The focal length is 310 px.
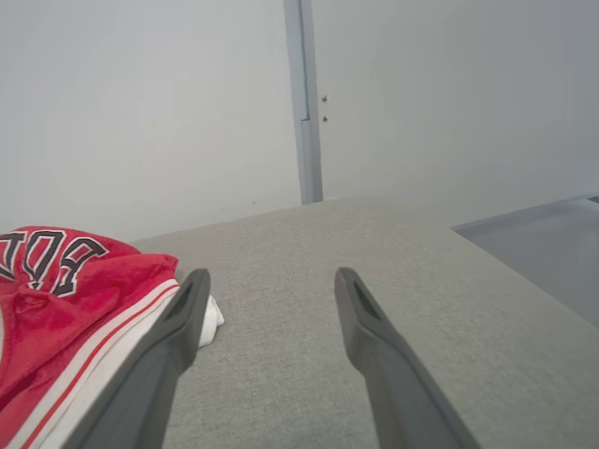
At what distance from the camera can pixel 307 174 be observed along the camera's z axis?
68.7 centimetres

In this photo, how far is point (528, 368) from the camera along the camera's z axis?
0.227 m

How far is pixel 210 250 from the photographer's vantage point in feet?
1.206

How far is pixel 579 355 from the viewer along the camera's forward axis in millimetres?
236

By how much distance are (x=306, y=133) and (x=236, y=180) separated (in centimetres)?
18.0

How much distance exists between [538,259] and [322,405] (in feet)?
3.097

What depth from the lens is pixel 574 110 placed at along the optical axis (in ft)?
2.958

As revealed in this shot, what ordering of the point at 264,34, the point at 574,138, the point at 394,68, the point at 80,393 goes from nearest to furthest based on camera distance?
the point at 80,393, the point at 264,34, the point at 394,68, the point at 574,138

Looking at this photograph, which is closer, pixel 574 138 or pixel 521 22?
pixel 521 22

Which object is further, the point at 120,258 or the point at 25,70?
the point at 25,70

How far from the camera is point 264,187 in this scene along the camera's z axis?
2.078 feet

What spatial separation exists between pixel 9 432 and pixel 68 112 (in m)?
0.469

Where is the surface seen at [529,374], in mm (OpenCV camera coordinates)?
(157, 103, 223)

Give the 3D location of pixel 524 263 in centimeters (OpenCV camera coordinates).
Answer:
(60.9, 10.6, 89.6)

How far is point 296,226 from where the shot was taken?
1.355 ft

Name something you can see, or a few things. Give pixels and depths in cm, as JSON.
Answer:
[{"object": "garment", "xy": [53, 292], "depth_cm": 21.8}]

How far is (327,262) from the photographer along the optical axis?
338mm

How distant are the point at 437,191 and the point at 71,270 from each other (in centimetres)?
83.7
